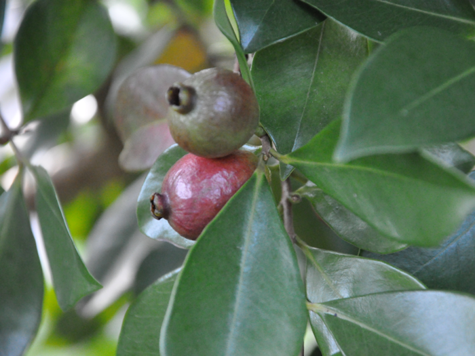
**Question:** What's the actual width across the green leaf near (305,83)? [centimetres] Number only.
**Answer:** 3.8

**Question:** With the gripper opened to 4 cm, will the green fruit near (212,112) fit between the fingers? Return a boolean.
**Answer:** True

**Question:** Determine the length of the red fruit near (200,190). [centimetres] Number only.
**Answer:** 3.1

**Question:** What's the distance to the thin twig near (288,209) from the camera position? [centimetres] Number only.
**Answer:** 20.6

